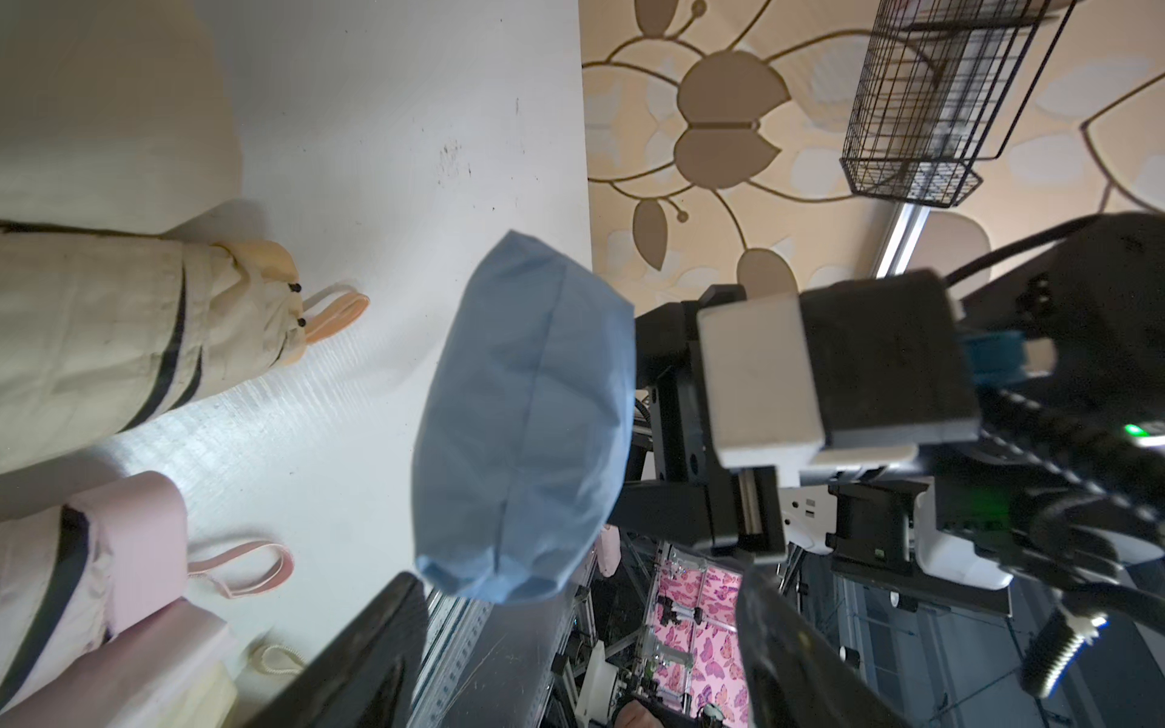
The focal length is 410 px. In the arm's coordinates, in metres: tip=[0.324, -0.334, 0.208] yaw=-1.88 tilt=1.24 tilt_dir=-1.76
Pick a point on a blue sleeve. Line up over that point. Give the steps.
Blue sleeve: at (530, 417)
Going straight down, the gripper lands at: (112, 449)
Gap right in the image ~ 0.001 m
Gap up in the image ~ 0.041 m
Image right, in the arm's axes = (cos(yaw), sin(yaw)) = (cos(-1.88), sin(-1.88)) = (-0.304, -0.953)
Image up, in the arm's axes = (-sin(yaw), cos(yaw)) = (0.953, -0.304)
Move = gap right * image right + gap up * image up = 0.001 * (-0.304, -0.953) + 0.041 * (0.953, -0.304) = (0.039, -0.013) m
Target = tip + move = (0.324, -0.334) + (0.039, -0.013) = (0.363, -0.347) m
Distance to move = sqrt(0.039**2 + (-0.013)**2) = 0.041 m
Already lined up (within 0.02 m)? 0.041 >= 0.02, so no
